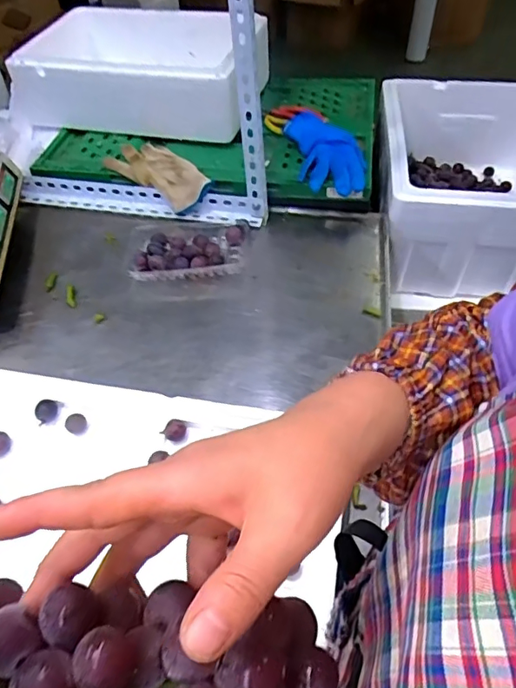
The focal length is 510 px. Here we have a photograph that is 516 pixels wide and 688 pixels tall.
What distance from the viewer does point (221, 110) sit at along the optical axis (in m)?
0.850

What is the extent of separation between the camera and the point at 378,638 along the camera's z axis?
283mm

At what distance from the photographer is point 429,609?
0.734 feet

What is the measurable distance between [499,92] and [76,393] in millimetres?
897

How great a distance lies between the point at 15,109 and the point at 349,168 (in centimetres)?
66.1

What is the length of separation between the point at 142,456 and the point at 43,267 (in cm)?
37.4

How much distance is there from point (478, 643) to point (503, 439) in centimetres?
8.5

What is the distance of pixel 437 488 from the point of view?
0.255 metres

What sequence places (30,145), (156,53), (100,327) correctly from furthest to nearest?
(156,53)
(30,145)
(100,327)

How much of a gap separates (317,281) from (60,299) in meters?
0.370

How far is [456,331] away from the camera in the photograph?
1.099 ft

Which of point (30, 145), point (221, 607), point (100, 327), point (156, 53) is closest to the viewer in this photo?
point (221, 607)

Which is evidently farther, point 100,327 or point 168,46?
point 168,46

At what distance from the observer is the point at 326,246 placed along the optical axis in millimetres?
801

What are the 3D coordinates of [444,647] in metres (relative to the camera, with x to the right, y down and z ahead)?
(0.076, 0.123, 0.208)

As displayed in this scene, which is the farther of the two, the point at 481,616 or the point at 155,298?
the point at 155,298

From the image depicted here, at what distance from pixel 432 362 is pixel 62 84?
879 mm

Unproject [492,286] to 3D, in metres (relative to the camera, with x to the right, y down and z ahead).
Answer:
(0.403, -0.099, 0.880)

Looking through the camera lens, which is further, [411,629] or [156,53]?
[156,53]

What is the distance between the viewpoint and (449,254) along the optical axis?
2.747 feet

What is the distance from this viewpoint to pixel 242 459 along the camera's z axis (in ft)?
0.699

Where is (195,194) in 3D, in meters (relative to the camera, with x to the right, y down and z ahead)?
(-0.102, -0.242, 0.830)

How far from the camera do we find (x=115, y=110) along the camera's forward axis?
90.7cm
